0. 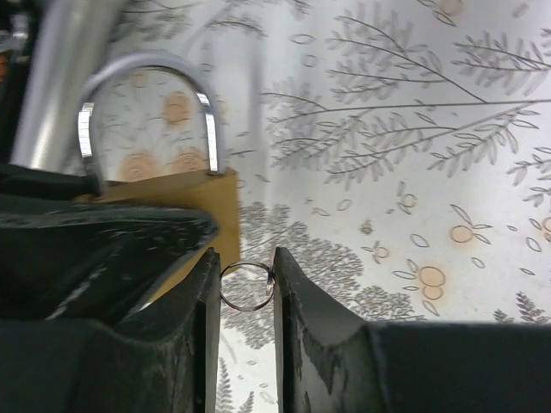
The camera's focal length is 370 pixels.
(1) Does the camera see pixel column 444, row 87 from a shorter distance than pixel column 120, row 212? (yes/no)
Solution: No
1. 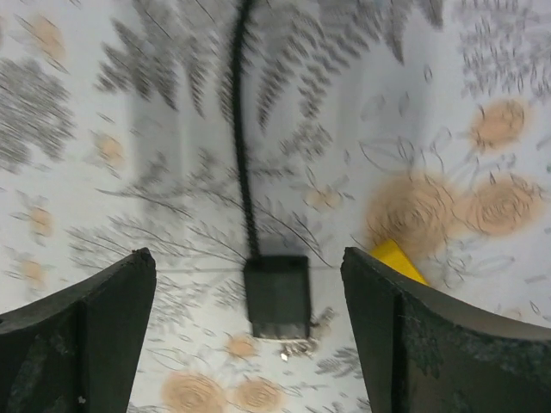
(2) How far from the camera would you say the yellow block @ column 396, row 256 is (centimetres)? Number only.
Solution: 18.0
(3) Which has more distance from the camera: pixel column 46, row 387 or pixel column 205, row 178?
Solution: pixel column 205, row 178
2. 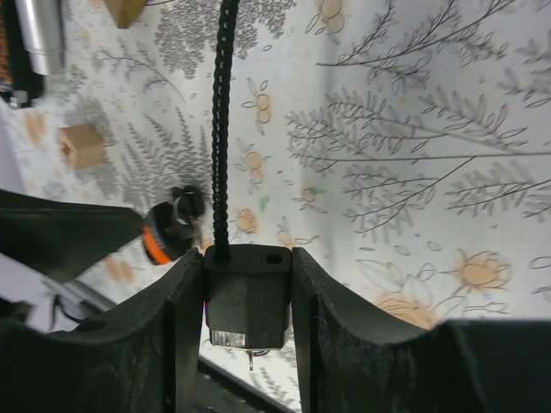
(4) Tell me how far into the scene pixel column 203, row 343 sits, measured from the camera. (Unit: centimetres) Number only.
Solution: 34.2
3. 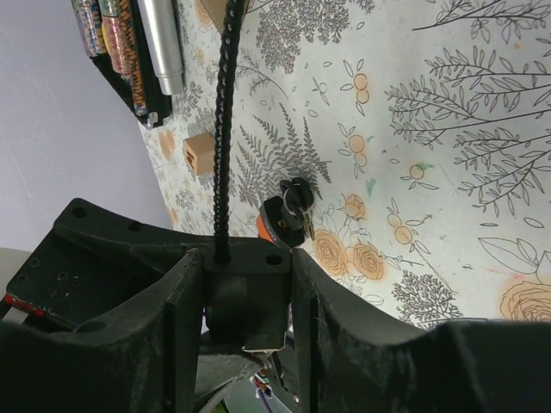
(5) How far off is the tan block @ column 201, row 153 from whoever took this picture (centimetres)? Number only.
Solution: 37.9
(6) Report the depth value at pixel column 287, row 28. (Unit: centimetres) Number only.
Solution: 24.4
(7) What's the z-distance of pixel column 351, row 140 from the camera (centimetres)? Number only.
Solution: 23.2
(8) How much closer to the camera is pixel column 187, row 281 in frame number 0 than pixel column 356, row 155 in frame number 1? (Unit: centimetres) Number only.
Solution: 7.4
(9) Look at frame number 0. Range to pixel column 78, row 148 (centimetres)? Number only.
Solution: 25.6
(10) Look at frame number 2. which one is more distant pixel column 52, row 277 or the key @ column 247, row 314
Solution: pixel column 52, row 277
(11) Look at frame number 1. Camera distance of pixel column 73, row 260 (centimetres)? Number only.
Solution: 20.5
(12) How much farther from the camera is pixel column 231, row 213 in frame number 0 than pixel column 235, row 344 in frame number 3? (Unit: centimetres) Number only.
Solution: 4.3
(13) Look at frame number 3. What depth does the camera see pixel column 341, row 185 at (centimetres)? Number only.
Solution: 25.4
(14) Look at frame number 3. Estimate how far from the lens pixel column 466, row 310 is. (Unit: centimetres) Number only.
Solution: 20.5
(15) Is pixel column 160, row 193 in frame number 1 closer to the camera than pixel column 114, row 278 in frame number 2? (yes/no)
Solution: Yes
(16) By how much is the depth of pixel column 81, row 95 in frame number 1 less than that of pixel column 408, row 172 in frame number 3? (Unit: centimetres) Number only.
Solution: 3.0
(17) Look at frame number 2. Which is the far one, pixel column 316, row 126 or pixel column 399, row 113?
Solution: pixel column 316, row 126
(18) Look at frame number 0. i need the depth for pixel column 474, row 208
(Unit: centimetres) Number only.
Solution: 16.8
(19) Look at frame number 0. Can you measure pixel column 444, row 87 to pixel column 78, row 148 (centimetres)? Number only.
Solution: 23.2
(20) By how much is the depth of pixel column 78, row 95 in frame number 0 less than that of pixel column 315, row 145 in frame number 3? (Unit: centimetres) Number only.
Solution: 4.2
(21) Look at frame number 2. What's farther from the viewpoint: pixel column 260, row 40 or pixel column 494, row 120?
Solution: pixel column 260, row 40
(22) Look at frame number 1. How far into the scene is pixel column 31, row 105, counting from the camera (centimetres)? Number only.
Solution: 17.8
